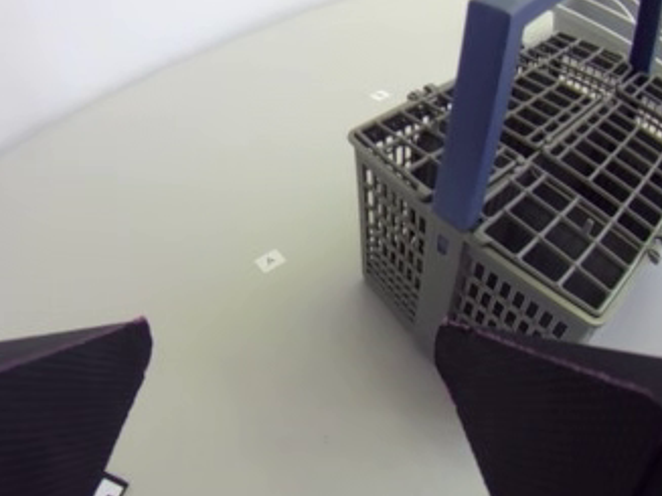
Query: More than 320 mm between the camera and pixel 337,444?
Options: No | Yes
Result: No
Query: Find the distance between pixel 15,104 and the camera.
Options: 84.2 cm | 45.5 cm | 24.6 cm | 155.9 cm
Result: 45.5 cm
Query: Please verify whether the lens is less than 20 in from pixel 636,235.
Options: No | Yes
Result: Yes
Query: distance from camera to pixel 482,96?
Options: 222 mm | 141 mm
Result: 141 mm
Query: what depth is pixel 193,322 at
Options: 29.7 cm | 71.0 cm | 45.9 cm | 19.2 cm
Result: 29.7 cm
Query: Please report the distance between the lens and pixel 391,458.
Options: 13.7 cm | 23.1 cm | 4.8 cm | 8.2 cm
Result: 23.1 cm
